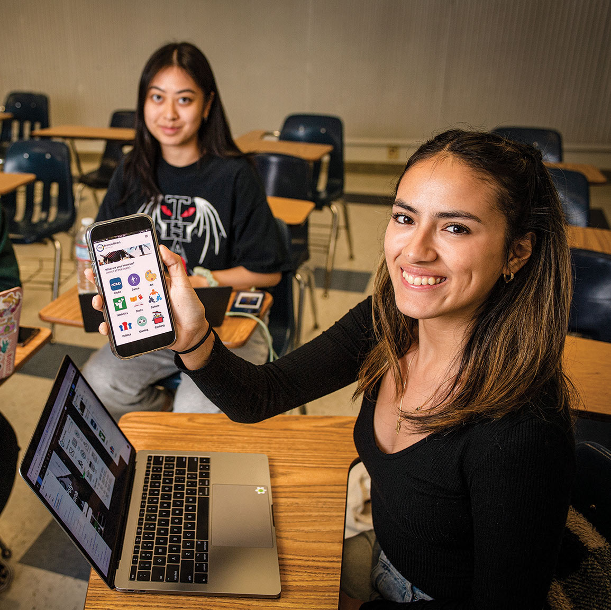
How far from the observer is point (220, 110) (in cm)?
205

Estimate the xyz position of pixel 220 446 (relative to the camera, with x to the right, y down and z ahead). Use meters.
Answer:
(-0.17, 0.28, 1.17)

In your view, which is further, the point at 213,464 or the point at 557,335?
the point at 213,464

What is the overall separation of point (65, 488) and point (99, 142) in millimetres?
6817

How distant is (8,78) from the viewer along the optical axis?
6.84 m

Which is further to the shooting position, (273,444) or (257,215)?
(257,215)

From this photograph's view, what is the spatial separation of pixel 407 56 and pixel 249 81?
5.59 feet

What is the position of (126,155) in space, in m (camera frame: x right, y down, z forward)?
(-0.63, -0.52, 2.09)

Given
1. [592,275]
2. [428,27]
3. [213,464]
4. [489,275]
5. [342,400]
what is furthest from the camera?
[428,27]

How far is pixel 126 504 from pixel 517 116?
630 centimetres

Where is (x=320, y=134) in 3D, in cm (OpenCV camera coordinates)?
(11, -120, 423)

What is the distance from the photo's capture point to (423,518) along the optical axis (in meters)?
0.93

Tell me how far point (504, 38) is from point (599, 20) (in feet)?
2.87

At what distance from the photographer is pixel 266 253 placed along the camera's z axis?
1.98 m

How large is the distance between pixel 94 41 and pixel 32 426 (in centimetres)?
553

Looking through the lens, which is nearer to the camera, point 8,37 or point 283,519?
point 283,519

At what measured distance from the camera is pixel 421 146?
100 centimetres

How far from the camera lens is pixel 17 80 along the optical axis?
685 centimetres

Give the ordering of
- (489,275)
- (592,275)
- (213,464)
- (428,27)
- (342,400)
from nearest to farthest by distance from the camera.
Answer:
1. (489,275)
2. (213,464)
3. (592,275)
4. (342,400)
5. (428,27)

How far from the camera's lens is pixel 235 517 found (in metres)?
1.00

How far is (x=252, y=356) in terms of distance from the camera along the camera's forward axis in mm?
1841

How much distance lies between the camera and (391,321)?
1142 millimetres

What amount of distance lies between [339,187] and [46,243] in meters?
1.87
